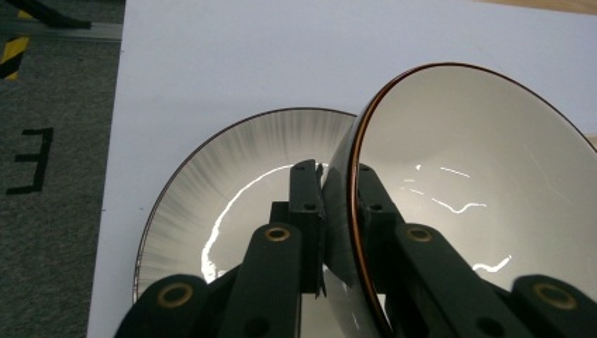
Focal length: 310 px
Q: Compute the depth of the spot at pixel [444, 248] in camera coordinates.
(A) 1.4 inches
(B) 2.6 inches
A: B
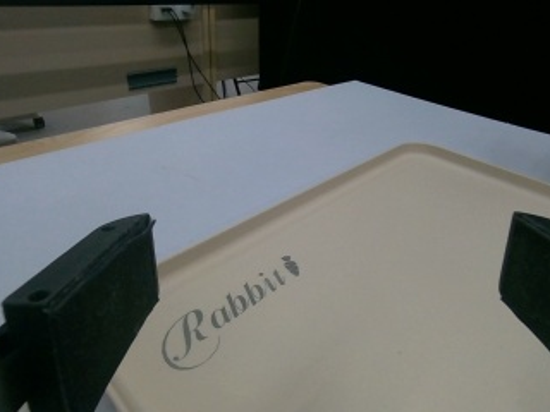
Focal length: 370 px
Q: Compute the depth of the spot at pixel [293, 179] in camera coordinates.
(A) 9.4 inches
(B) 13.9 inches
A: B
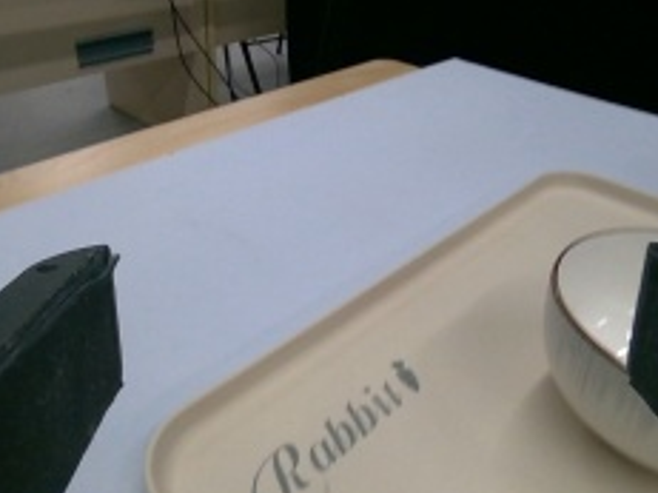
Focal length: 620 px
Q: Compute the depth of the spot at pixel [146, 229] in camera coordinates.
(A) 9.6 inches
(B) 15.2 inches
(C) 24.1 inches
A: B
